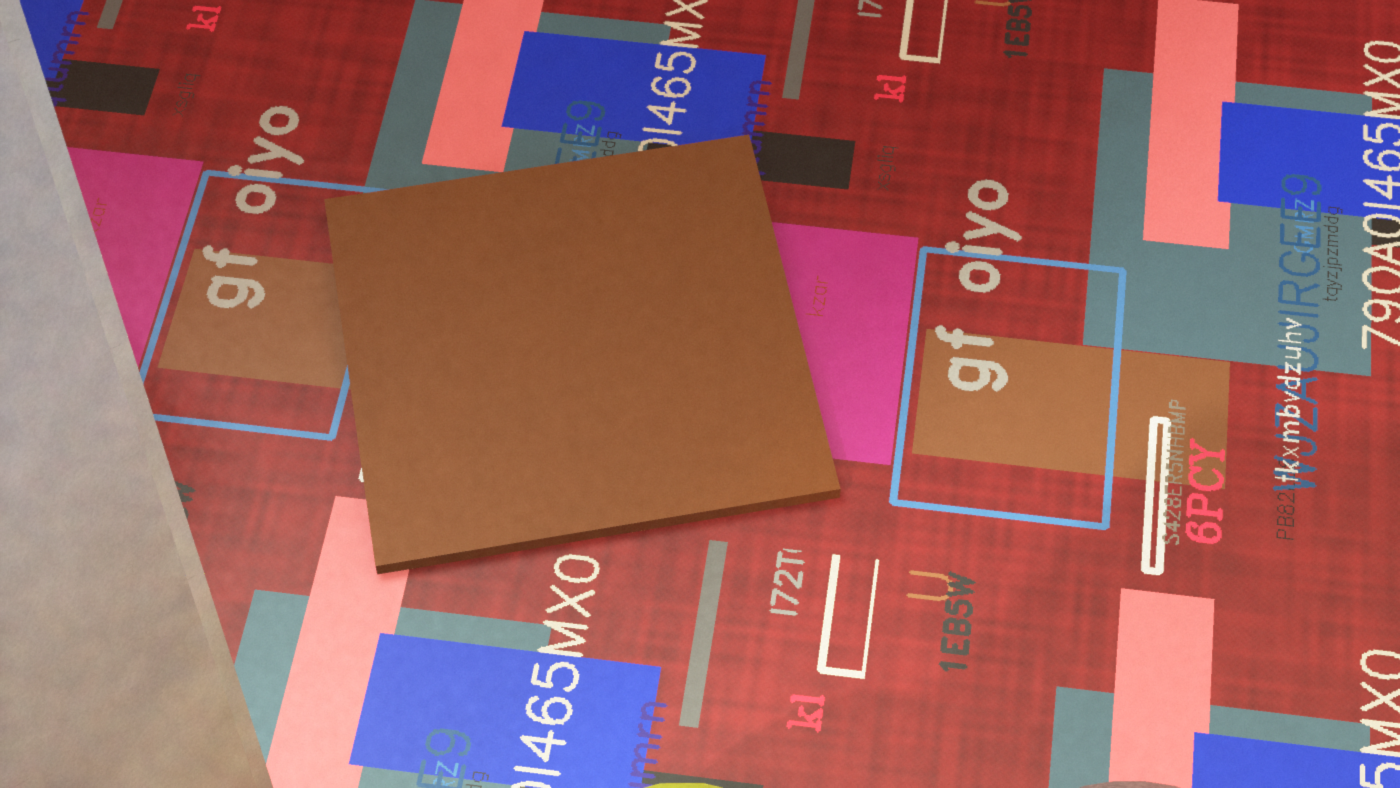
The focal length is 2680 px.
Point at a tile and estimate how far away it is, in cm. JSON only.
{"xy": [573, 354], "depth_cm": 60.9}
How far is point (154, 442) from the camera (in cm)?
43.3
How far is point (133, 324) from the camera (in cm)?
61.9
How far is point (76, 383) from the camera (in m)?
0.399
